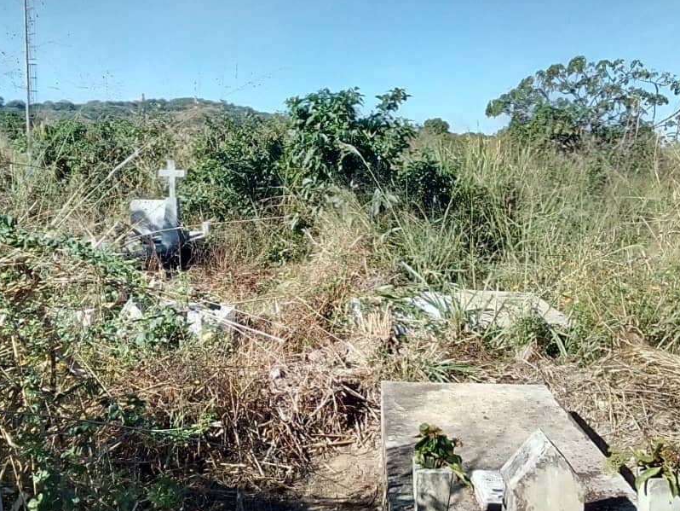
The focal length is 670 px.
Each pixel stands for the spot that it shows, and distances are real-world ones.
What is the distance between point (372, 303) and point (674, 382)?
2.14 m

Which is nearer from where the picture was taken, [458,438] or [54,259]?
[54,259]

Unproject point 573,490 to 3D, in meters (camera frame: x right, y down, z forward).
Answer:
(0.80, 0.81, 2.29)

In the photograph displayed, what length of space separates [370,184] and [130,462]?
4845 mm

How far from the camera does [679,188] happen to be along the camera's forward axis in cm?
536

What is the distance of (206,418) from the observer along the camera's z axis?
9.74ft

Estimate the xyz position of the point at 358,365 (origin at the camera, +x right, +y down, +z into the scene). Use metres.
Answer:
(0.13, 0.75, 4.58)

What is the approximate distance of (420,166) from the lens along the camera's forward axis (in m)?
7.42

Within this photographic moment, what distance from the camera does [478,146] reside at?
28.8 ft

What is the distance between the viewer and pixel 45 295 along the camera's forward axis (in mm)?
1923

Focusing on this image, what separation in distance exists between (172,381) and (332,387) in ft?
3.60

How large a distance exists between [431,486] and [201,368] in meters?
1.91

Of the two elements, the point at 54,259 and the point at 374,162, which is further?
the point at 374,162

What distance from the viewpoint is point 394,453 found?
313 centimetres

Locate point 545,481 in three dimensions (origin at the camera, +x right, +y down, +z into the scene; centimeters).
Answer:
(70, 77, 227)

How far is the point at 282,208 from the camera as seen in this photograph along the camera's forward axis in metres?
7.50

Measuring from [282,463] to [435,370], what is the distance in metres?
1.28

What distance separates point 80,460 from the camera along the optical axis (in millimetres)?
1994

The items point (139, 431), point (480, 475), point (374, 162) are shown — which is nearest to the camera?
point (139, 431)

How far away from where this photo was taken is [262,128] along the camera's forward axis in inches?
395

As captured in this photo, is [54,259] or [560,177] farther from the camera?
[560,177]

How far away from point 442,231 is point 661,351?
2.38 metres

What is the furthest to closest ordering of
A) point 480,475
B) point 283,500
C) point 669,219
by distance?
point 669,219 → point 283,500 → point 480,475
